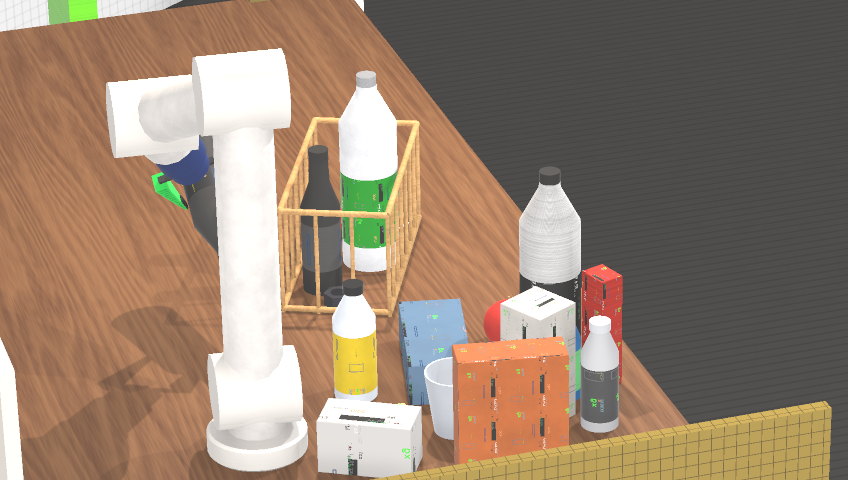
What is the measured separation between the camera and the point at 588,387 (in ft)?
15.579

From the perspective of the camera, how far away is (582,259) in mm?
6904

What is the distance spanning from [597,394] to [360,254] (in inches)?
24.40

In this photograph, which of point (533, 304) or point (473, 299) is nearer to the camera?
point (533, 304)

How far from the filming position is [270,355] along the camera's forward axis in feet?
15.264

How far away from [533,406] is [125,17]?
1886 mm

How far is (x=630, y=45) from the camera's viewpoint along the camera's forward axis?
7.897 m

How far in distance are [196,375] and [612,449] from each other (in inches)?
36.46

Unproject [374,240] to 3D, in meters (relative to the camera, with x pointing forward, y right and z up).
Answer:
(5.215, -0.076, -0.001)

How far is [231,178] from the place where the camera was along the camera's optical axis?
452.8cm

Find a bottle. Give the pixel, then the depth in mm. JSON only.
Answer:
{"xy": [354, 345], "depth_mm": 4820}

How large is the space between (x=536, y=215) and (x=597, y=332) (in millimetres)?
209

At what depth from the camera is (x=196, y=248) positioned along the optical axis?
532.4 cm

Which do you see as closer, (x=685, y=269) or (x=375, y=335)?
(x=375, y=335)

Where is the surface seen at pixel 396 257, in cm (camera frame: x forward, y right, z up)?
(516.4, -4.2, -2.7)

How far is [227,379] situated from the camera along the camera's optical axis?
15.269 feet

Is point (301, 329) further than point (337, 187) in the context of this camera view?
No

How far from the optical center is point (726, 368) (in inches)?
254.93
